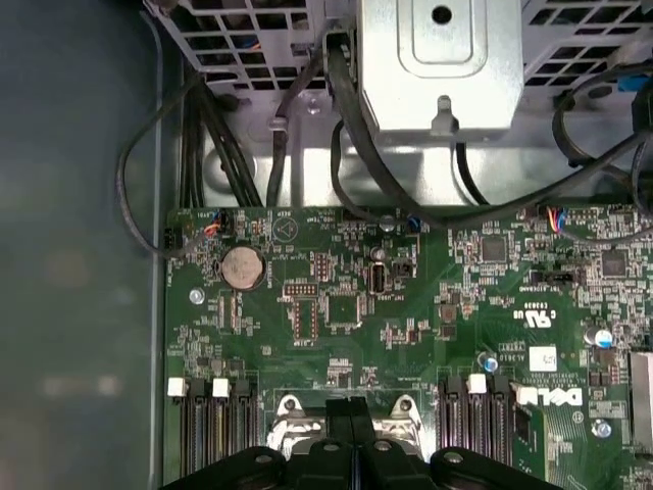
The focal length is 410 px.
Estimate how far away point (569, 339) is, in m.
0.19
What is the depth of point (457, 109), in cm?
12.0
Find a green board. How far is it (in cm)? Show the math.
Location: (334, 322)
Endpoints: (165, 344), (630, 351)
Size in pixels = sqrt((630 - 165)^2 + (351 - 344)^2) = 465 px
Physical size ≈ 22.6 cm
Depth = focal length * physical size / size in pixels = 410 * 22.6 / 465 = 19.9 cm
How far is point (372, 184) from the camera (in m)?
0.21
